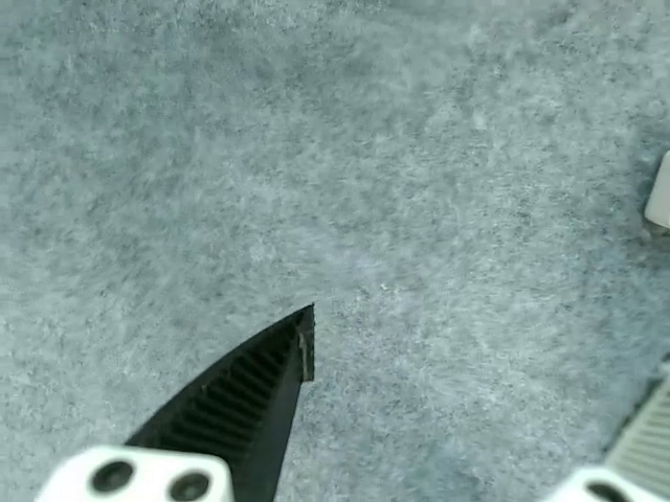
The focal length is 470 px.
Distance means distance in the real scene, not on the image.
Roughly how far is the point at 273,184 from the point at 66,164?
9.9 cm

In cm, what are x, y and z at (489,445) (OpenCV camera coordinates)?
(7.3, 9.1, 22.3)

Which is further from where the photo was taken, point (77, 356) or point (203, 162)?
point (77, 356)

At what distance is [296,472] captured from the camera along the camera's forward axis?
23.8cm

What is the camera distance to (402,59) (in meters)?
0.19

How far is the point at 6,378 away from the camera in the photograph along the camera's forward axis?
249mm

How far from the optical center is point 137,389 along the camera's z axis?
24.1 cm

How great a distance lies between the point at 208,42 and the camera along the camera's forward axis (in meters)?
0.20

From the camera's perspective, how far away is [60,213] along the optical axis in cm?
22.6

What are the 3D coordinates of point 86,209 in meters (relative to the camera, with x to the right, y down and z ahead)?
(-0.117, -0.020, 0.224)

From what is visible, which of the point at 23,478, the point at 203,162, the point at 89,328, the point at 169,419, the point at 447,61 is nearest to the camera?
the point at 169,419

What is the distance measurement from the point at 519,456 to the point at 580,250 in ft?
0.33

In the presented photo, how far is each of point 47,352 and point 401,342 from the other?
0.18 m

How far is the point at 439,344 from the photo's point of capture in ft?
0.70

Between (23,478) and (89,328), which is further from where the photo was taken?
(23,478)

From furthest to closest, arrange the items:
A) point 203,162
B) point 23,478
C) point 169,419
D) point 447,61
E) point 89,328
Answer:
point 23,478
point 89,328
point 203,162
point 447,61
point 169,419

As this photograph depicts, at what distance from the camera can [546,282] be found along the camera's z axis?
0.20 meters

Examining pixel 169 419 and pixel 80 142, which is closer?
pixel 169 419

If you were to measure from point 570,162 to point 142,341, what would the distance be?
0.21 m

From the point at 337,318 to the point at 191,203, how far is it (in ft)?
0.28

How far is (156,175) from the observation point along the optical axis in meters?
0.22

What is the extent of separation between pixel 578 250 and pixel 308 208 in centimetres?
11.7

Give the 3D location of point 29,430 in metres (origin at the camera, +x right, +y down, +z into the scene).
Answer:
(-0.163, 0.096, 0.253)
